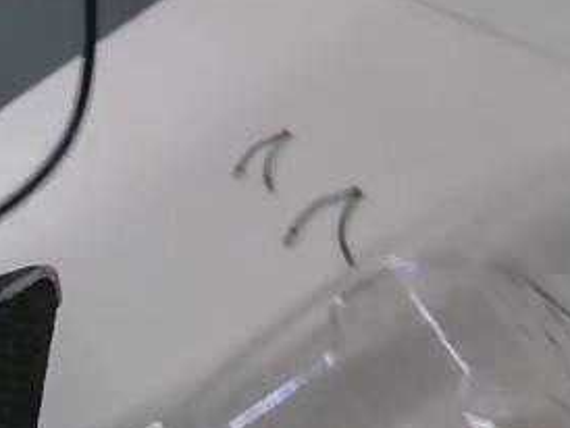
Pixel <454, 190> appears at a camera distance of 14.6 inches.
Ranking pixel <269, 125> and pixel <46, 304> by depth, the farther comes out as pixel <269, 125>.
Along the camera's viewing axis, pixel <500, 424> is 10.7 inches out.
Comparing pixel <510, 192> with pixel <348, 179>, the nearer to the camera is pixel <510, 192>.
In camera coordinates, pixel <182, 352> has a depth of 14.9 inches.
